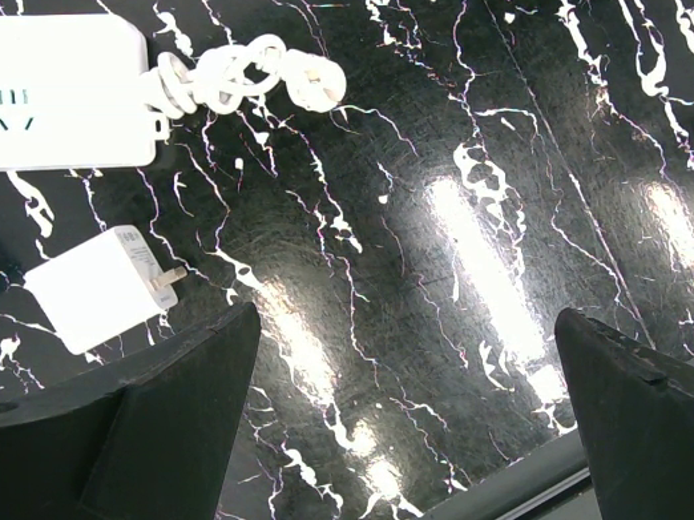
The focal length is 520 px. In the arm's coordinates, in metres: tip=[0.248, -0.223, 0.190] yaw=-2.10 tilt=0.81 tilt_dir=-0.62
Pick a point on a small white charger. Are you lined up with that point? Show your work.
Small white charger: at (104, 287)
Going straight down, the gripper lands at: (385, 265)
Error right in the picture ≈ -0.157 m
Error up in the picture ≈ -0.011 m
Picture right, in the arm's axes = (cos(yaw), sin(yaw)) = (cos(-2.10), sin(-2.10)) = (-0.505, -0.863)
Picture up, in the arm's axes = (-sin(yaw), cos(yaw)) = (0.863, -0.505)
Move = error right × picture right + error up × picture up = -0.157 × (-0.505, -0.863) + (-0.011) × (0.863, -0.505) = (0.070, 0.141) m
Goal = tip + move = (0.248, -0.223) + (0.070, 0.141) = (0.318, -0.082) m
Length of the move = √(0.070² + 0.141²) = 0.157 m
Lined up (within 0.02 m)? 0.157 ≥ 0.02, so no
